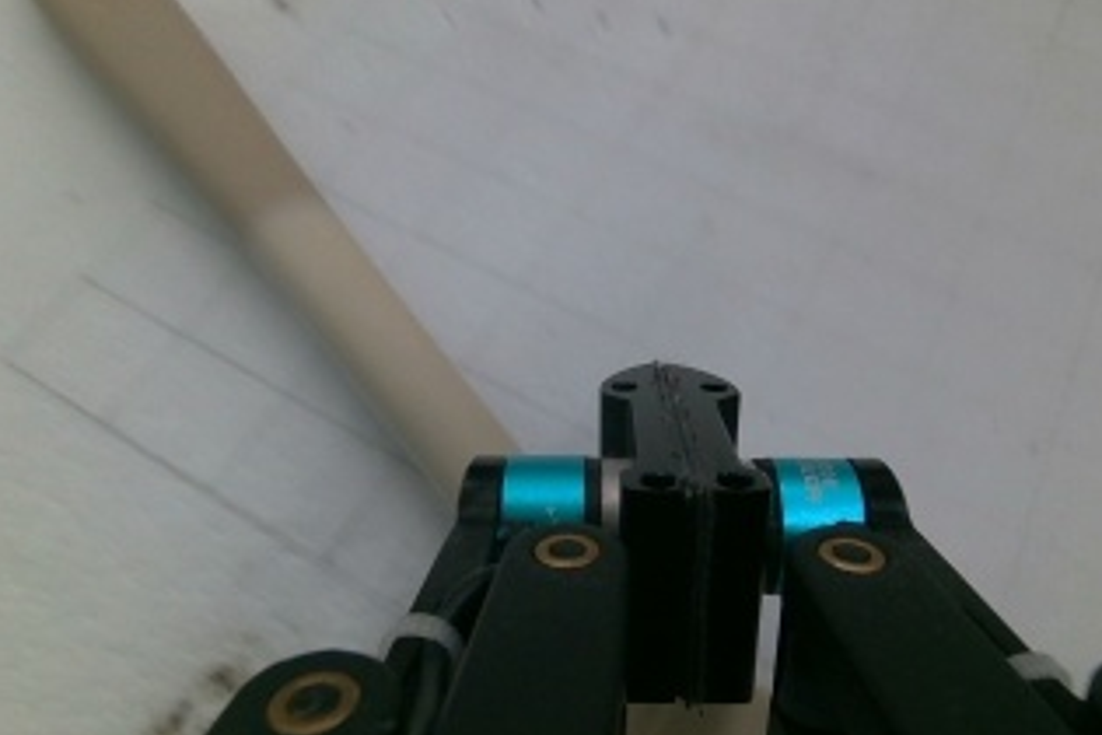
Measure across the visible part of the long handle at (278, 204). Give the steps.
Actual size ~ 1.8 cm
Edges: (242, 235), (310, 179)
Apparent size = sqrt((310 - 242)**2 + (235 - 179)**2) = 88 px
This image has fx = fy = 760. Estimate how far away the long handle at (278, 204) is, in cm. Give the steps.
Distance from the camera = focal length * actual size / apparent size = 760 * 1.8 / 88 = 15.5 cm
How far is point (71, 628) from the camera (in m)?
0.11
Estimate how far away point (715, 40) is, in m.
0.17
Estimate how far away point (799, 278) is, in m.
0.14
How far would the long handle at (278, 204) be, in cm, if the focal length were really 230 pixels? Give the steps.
Distance from the camera = focal length * actual size / apparent size = 230 * 1.8 / 88 = 4.7 cm
